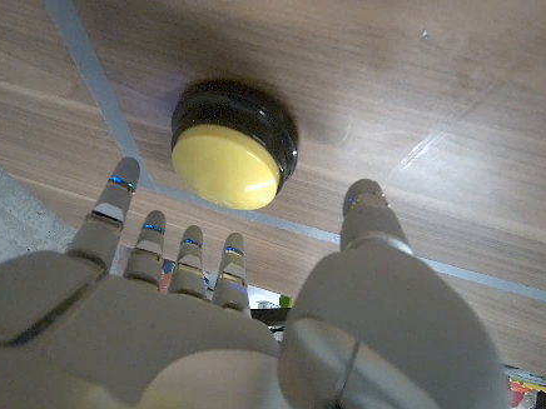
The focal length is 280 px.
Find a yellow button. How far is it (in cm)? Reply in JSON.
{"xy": [223, 163], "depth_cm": 16.4}
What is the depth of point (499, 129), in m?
0.136
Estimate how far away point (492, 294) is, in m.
0.277
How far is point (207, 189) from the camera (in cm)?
18.6
